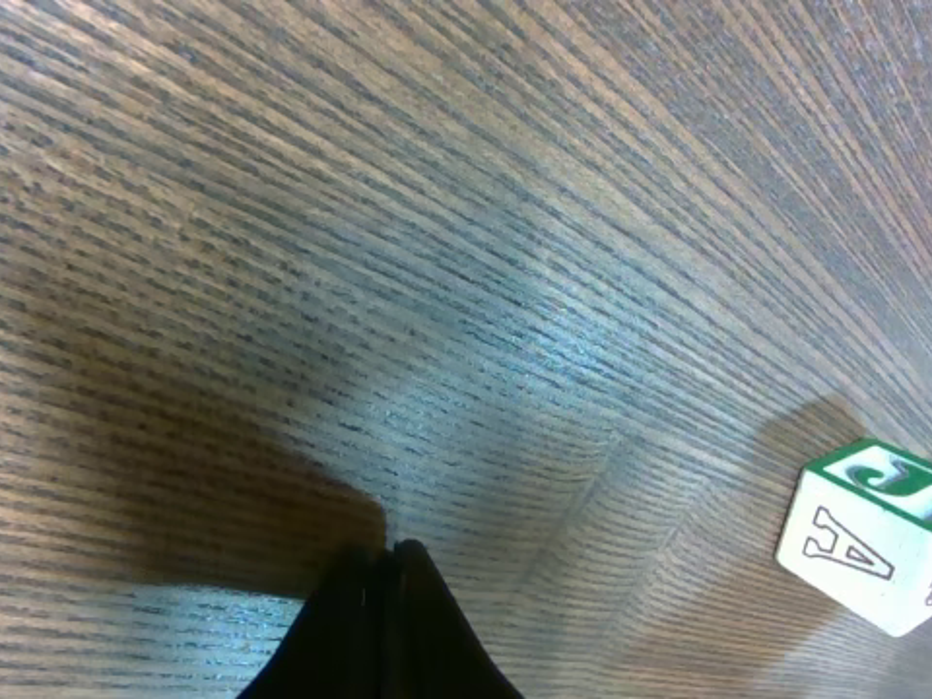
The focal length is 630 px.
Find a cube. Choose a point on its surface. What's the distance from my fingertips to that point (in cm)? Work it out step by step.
Where the fingertips would meet: at (377, 574), depth ≈ 9.5 cm
Cube: at (888, 521), depth ≈ 14.1 cm
Forward = object depth - fingertip depth = 14.1 - 9.5 = 4.6 cm
Right of the fingertips ≈ 11.5 cm
Down from the fingertips ≈ 0.5 cm
Distance = √(forward² + right² + down²) = √(4.6² + 11.5² + 0.5²) = 12.4 cm
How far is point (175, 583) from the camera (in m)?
0.084
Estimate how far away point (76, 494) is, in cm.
7.3
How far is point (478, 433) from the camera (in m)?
0.099
